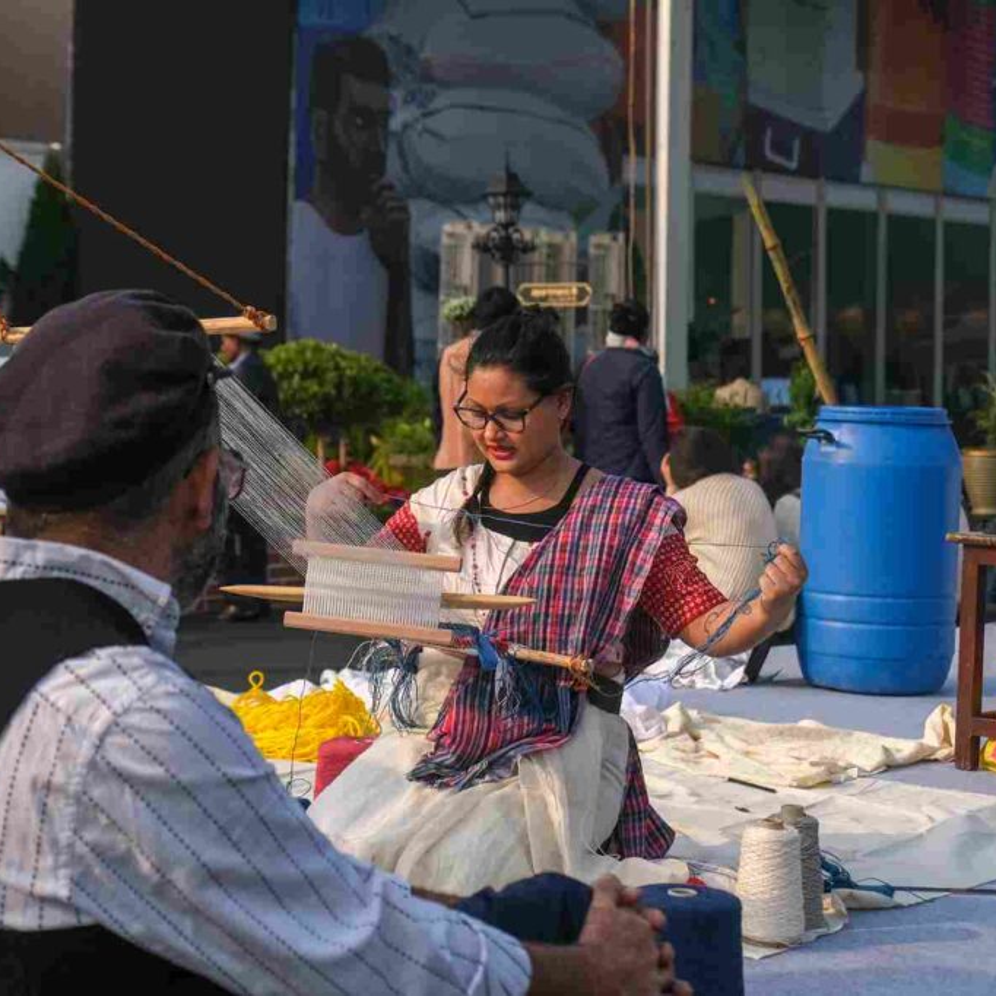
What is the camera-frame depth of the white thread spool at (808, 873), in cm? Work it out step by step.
Opposite edges: (794, 804), (823, 927)
Physical size parallel to the image plane ≈ 27.9 cm
Size in pixels = √((823 - 794)² + (927 - 804)²) = 126 px
Focal length ≈ 1850 px
Depth = focal length · physical size / size in pixels = 1850 · 27.9 / 126 = 409.6 cm
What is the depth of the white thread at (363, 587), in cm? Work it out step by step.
Opposite edges: (304, 585), (442, 599)
Physical size parallel to the image plane ≈ 26.7 cm
Size in pixels = √((442 - 304)² + (599 - 585)²) = 139 px
Depth = focal length · physical size / size in pixels = 1850 · 26.7 / 139 = 355.4 cm
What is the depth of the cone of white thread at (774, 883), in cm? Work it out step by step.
Opposite edges: (766, 819), (772, 946)
Physical size parallel to the image plane ≈ 27.3 cm
Size in pixels = √((772 - 766)² + (946 - 819)²) = 127 px
Depth = focal length · physical size / size in pixels = 1850 · 27.3 / 127 = 397.7 cm
